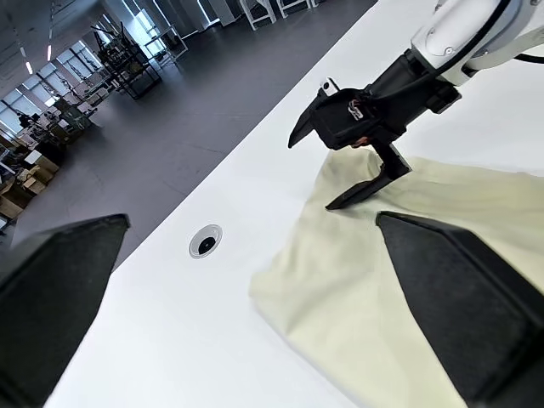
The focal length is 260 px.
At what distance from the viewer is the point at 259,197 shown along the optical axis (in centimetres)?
43.4

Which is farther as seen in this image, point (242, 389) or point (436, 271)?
point (242, 389)

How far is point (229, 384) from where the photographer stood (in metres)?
0.261

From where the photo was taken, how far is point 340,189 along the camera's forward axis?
0.365 meters

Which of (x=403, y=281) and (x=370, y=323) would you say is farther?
(x=370, y=323)

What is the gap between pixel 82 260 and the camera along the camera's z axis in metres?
0.071

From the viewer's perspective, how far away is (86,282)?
2.84 inches

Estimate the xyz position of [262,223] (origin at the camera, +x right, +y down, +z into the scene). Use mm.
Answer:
(-15, 10, 390)

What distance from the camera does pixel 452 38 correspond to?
21.2 centimetres

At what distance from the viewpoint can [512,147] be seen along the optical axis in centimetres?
29.1

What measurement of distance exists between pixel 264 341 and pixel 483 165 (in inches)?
12.39

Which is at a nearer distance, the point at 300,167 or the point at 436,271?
the point at 436,271

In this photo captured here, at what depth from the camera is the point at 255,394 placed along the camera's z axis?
24.3 centimetres

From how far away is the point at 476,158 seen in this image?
30.3 cm

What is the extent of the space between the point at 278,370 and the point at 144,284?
0.279 m

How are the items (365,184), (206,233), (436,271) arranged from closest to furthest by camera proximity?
(436,271), (365,184), (206,233)

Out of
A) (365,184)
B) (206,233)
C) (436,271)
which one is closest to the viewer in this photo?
(436,271)

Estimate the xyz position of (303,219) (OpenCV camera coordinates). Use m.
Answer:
(0.043, 0.004, 0.356)

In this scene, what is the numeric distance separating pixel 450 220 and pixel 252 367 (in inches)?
9.92

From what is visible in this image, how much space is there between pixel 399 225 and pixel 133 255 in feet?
1.676

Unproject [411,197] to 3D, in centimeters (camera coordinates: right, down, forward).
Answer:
(16.5, -2.2, 30.3)

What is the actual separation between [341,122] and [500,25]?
13.7 cm

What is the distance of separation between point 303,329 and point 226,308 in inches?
4.20
